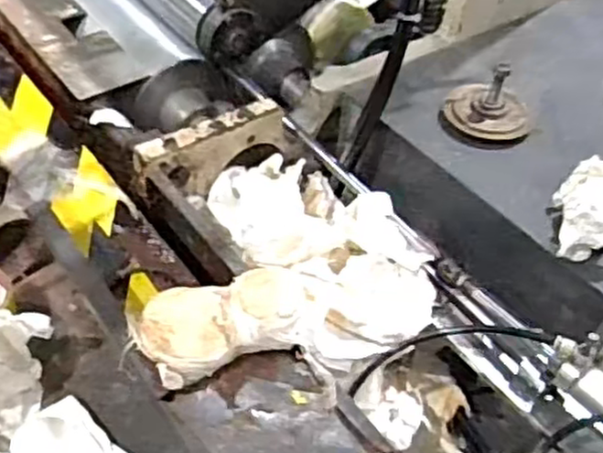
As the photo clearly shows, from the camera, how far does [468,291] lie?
29.55 inches

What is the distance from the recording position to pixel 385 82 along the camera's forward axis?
81.3 cm

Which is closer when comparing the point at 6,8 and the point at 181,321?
the point at 181,321

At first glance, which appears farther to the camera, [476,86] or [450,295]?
[476,86]

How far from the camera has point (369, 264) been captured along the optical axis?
30.05 inches

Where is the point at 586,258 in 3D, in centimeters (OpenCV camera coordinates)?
(27.5, 3.3, 72.1)

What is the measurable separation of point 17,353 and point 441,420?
457 millimetres

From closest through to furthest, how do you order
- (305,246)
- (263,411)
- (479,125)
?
1. (263,411)
2. (305,246)
3. (479,125)

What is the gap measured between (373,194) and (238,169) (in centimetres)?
16.2

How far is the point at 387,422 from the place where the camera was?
0.729 meters

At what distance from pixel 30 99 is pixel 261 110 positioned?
0.273 meters

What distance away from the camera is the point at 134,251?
2.285ft

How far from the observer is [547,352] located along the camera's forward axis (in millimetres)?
692

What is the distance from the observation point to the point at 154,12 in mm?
1018

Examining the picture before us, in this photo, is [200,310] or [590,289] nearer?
[200,310]

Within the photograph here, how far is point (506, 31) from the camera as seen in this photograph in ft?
3.339

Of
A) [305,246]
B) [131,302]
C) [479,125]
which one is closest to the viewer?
[131,302]

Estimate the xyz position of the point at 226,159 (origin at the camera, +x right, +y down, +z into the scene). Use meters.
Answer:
(-0.087, -0.074, 0.853)

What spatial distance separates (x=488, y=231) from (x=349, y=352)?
0.678ft

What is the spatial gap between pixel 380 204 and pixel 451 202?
0.089 meters

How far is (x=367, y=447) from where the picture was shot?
1.865 ft

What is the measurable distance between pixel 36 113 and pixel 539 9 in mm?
667

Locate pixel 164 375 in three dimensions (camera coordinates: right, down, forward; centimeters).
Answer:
(-10.8, 11.7, 56.2)
